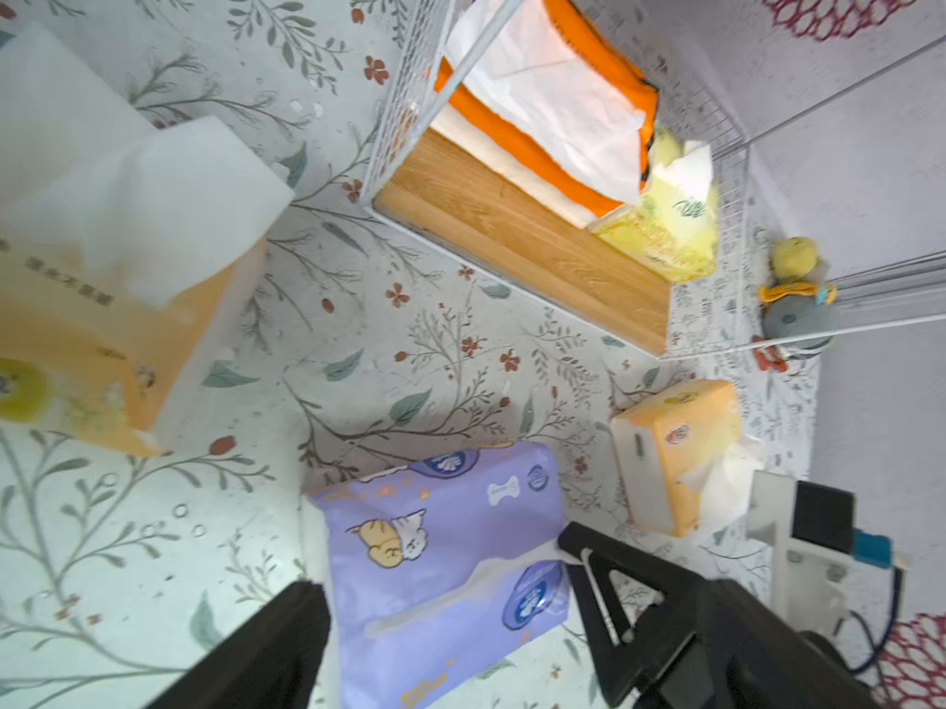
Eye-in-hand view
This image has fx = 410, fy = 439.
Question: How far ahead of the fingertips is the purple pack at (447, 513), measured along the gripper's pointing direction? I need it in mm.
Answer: 98 mm

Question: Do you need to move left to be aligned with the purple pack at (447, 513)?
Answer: yes

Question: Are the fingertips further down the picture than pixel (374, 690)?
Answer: no

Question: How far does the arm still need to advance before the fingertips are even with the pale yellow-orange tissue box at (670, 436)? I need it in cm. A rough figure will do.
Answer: 22 cm

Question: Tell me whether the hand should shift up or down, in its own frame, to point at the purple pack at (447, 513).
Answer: down

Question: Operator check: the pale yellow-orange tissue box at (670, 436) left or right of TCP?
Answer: right

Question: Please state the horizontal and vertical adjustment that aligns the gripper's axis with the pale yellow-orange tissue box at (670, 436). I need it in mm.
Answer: right: 121 mm / down: 114 mm

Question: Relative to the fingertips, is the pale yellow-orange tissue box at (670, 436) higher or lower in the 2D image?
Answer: higher

